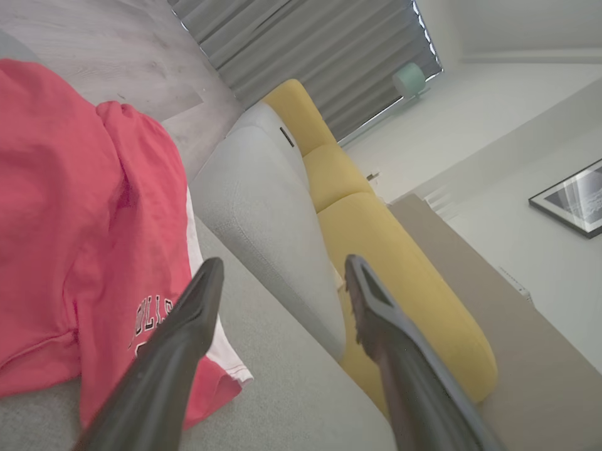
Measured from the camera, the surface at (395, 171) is 7.8 ft away.
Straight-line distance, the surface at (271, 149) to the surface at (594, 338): 4.7 ft.
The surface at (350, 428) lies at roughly 1.5 ft from the camera.
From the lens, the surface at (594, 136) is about 6.2 ft away.
